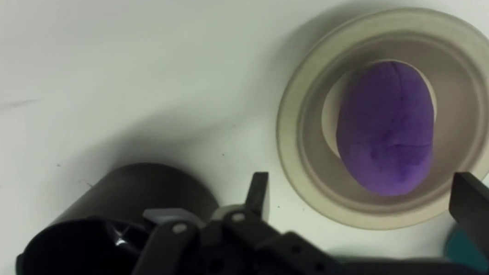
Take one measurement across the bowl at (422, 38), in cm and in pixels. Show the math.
Physical size ≈ 16.0 cm
Opposite edges: (300, 196), (485, 37)
Size in pixels = √((485 - 300)² + (196 - 37)²) = 244 px
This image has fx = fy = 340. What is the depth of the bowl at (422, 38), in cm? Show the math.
Depth = focal length × physical size / size in pixels = 340 × 16.0 / 244 = 22.3 cm
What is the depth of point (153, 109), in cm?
25.2
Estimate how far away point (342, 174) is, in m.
0.264
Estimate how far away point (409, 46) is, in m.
0.217
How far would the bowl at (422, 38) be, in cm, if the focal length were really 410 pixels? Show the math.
Depth = focal length × physical size / size in pixels = 410 × 16.0 / 244 = 26.9 cm
